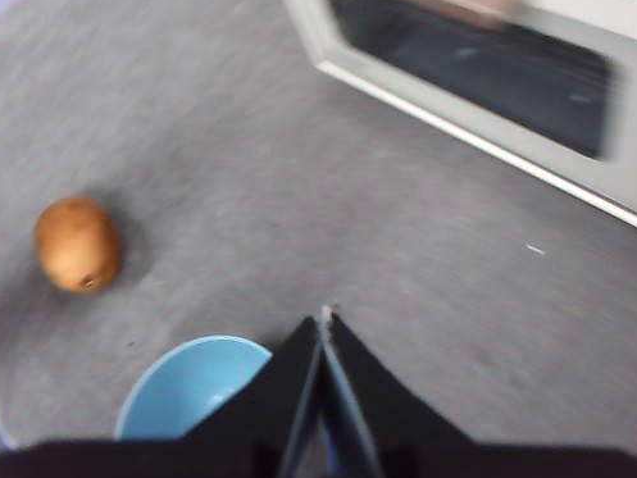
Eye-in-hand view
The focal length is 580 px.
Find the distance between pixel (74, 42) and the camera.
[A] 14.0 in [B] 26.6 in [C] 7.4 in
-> B
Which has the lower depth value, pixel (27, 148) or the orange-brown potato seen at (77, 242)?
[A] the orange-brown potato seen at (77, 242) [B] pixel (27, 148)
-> A
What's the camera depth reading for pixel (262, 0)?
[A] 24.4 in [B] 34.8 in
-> A
